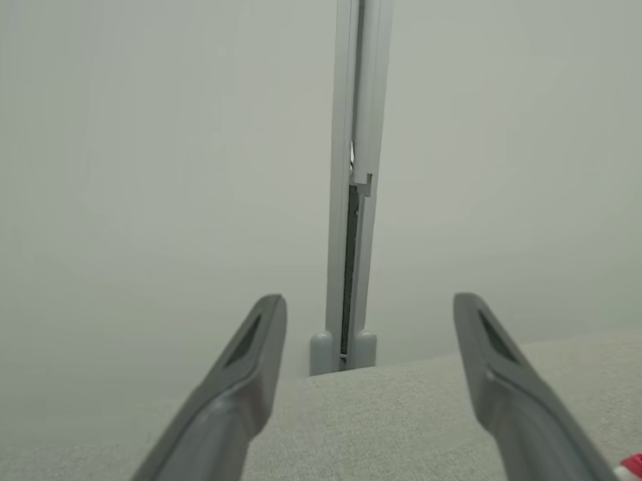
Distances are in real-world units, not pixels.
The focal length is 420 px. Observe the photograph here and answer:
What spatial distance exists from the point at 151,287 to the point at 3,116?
25.9cm

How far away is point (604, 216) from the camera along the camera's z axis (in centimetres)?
75.7

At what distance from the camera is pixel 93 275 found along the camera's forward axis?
0.60 metres

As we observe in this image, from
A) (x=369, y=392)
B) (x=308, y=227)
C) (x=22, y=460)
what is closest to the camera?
(x=22, y=460)

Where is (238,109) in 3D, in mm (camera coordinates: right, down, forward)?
(-104, -171, 587)

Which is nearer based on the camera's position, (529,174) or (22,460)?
(22,460)

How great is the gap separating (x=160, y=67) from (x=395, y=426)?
49.5 cm

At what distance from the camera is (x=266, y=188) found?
622 millimetres

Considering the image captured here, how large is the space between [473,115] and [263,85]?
0.32 metres

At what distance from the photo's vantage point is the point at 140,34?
540 mm

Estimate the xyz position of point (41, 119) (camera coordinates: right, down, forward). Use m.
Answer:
(-0.322, -0.139, 0.541)

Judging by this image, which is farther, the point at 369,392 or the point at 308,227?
the point at 308,227

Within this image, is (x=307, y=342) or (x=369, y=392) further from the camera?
(x=307, y=342)

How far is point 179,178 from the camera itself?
0.59m

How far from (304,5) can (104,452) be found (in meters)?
0.54

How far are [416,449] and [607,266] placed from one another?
743 mm

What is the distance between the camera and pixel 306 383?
0.38 metres

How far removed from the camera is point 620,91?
27.23 inches

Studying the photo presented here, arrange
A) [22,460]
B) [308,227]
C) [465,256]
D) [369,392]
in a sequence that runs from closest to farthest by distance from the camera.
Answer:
[22,460] < [369,392] < [308,227] < [465,256]

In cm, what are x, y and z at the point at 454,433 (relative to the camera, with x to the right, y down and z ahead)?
(9.7, 14.1, 28.8)

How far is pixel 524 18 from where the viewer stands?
62.3cm

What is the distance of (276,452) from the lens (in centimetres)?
28.0

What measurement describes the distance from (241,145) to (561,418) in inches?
22.70
